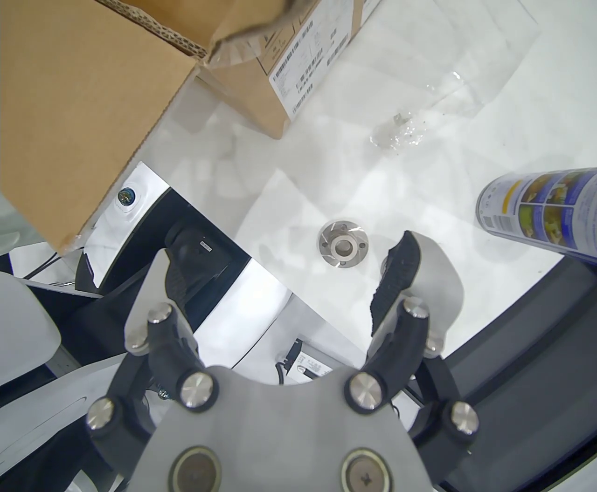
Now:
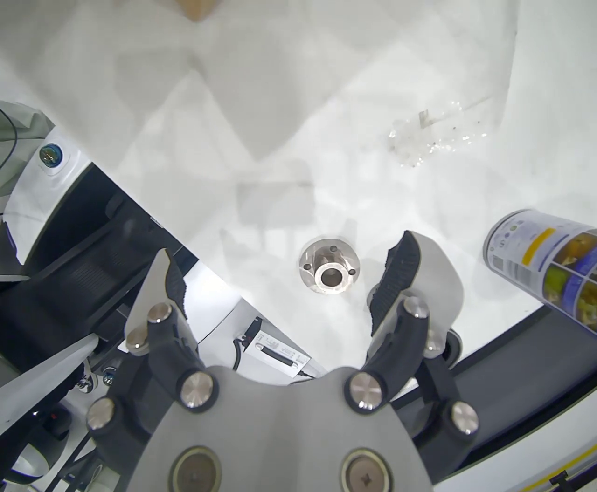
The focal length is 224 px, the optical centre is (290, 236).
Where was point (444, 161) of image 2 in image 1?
[422, 148]
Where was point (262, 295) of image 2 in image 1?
[292, 275]
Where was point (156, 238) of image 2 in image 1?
[204, 260]
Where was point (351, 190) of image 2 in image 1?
[352, 180]
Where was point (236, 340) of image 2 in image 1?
[278, 364]
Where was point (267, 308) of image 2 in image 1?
[297, 286]
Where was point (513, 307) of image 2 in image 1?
[524, 268]
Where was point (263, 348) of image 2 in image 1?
[305, 371]
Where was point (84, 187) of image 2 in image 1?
[152, 219]
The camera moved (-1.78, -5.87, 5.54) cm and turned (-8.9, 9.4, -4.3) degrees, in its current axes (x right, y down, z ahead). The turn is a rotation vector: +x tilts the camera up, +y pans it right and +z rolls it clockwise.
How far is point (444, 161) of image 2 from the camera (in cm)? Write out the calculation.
Same point in image 1: (422, 148)
Lens distortion: too large to triangulate
Estimated depth ≈ 18.0 cm
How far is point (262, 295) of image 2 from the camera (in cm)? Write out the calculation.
Same point in image 1: (292, 275)
Lens distortion: small
Without the rotation = (292, 275) rotated by (8.9, -9.4, 4.3) degrees = (254, 239)
Disparity in y = 239 - 295 = -56 px
Pixels from centre = 239 - 236 = 3 px
Depth = (focal length * move down - pixels from centre * move ahead) / disparity = (224 * (-5.87) - 3 * 5.54) / (-56) = (-1314.88 - 16.62) / (-56) = -1331.5 / (-56) = 23.8 cm
